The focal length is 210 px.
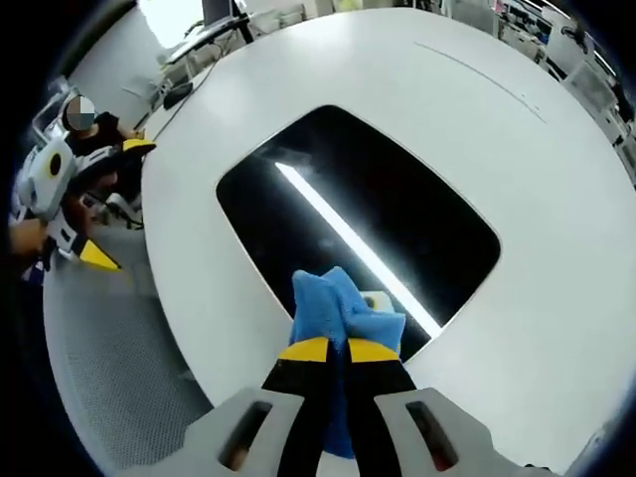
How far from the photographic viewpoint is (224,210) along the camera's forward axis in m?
0.179

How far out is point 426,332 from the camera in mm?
121

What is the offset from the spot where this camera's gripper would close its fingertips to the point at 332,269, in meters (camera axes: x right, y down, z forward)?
(-0.010, -0.037, 0.009)

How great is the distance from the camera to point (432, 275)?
131 mm

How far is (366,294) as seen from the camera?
5.30 inches

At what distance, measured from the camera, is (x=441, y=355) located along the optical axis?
0.118m

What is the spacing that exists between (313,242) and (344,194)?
1.78 inches

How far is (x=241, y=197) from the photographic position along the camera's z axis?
0.587 ft

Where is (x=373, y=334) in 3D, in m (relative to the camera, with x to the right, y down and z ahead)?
(0.024, 0.052, 0.109)

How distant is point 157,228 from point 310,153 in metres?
0.215

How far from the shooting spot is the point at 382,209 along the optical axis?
0.499 feet

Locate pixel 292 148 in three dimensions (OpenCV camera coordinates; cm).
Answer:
(-3.6, -9.1, 18.6)

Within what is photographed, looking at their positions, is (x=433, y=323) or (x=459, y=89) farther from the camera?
(x=459, y=89)

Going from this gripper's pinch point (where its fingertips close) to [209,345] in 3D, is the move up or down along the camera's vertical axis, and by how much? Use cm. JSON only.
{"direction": "down", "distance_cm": 3.7}

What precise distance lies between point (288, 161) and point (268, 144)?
0.039 meters

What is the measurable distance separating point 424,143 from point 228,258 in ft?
0.690

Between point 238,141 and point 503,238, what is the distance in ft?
0.958

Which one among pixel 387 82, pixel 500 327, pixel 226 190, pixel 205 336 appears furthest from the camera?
pixel 387 82

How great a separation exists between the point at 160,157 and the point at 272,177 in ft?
0.893

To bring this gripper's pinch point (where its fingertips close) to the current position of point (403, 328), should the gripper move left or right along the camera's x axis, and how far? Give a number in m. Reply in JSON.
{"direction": "right", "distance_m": 0.038}

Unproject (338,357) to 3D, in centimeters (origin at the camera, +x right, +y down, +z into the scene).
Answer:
(0.5, 6.1, 10.0)

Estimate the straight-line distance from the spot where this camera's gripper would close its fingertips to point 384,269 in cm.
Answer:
4.6

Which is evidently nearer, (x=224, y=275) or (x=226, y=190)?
(x=224, y=275)

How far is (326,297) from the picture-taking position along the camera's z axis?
0.118m

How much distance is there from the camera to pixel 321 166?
17.3 cm

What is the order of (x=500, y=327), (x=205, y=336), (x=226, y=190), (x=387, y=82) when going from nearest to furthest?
(x=500, y=327)
(x=205, y=336)
(x=226, y=190)
(x=387, y=82)

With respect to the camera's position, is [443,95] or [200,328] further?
[443,95]
